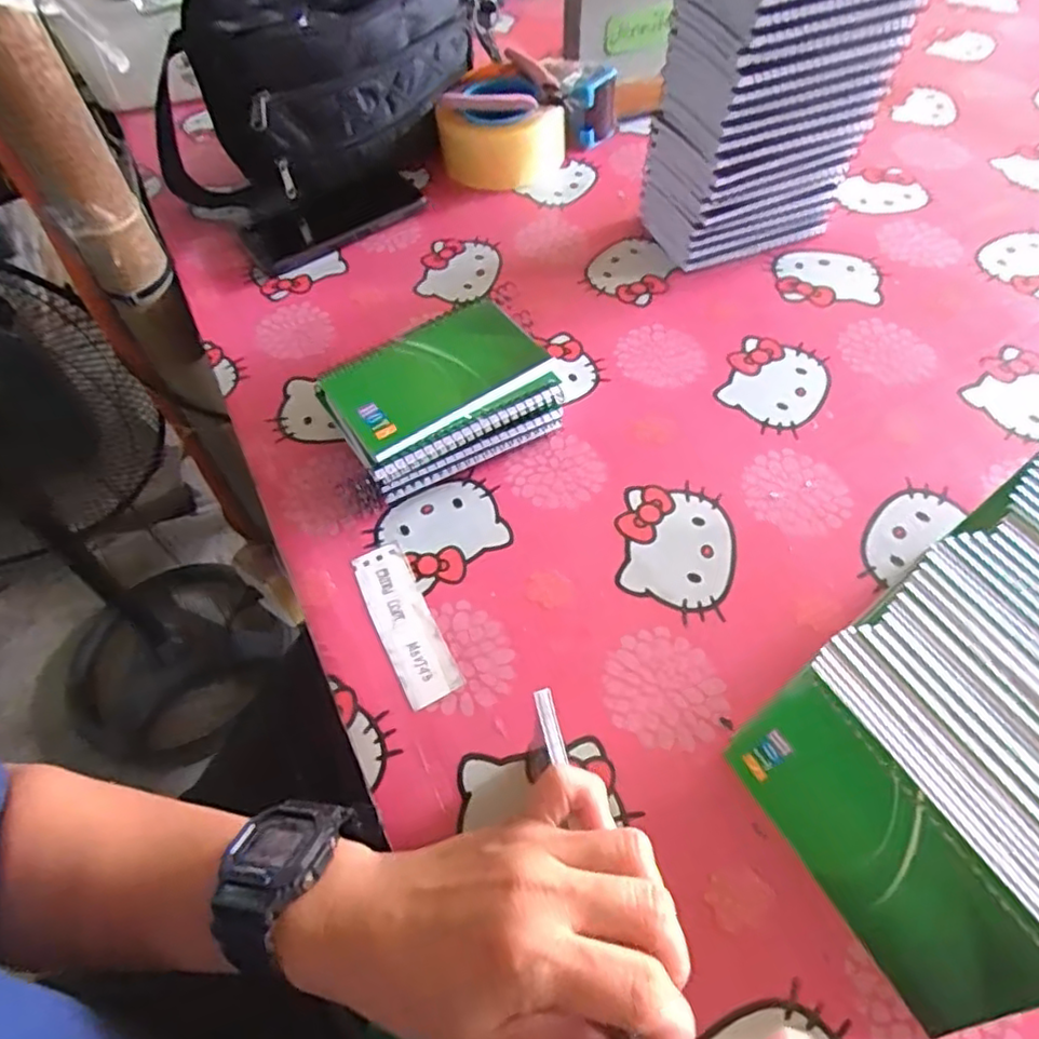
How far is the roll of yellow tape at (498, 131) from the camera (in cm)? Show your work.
Edges: (436, 127), (565, 127)
Actual size ≈ 12.5 cm
Size in the image = 565 - 436 = 129 px
Focal length ≈ 680 px
Distance = focal length * actual size / size in the image = 680 * 12.5 / 129 = 65.9 cm
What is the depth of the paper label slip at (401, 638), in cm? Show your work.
Edges: (372, 549), (441, 700)
Actual size ≈ 9.7 cm
Size in the image = sqrt((441 - 372)^2 + (700 - 549)^2) = 166 px
Distance = focal length * actual size / size in the image = 680 * 9.7 / 166 = 39.7 cm
